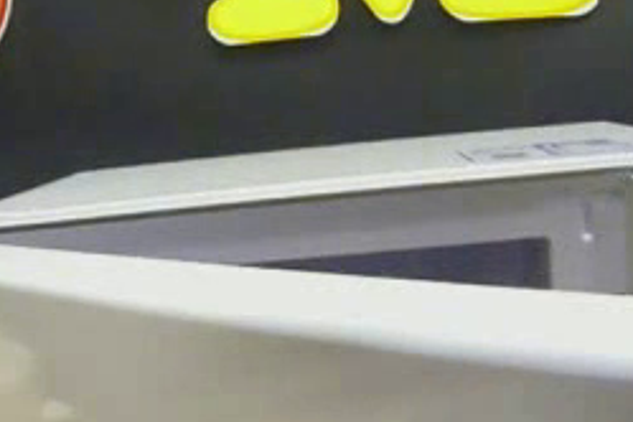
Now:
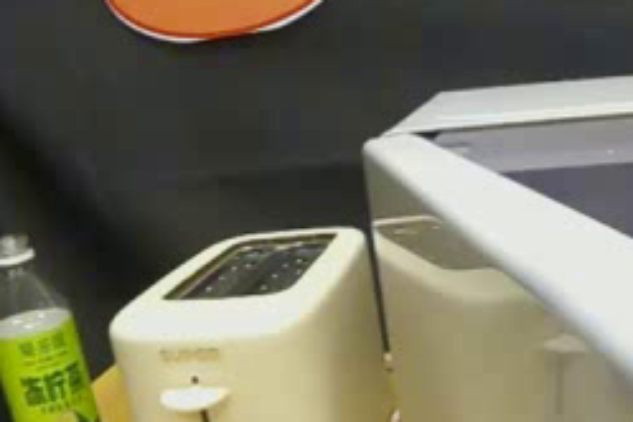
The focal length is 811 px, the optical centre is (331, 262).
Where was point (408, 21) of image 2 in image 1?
[78, 87]
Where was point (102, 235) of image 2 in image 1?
out of view
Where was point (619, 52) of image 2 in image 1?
[297, 119]
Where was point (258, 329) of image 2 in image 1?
out of view
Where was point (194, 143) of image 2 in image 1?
out of view
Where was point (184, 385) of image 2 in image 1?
out of view
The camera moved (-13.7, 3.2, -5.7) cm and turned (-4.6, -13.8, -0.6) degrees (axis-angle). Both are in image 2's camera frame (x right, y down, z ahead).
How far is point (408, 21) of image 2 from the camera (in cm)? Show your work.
In image 1: (78, 87)
Lens distortion: too large to triangulate
Depth ~ 72.4 cm
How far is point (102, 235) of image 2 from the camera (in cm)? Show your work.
In image 1: out of view, so can't triangulate
Depth ~ 79.8 cm
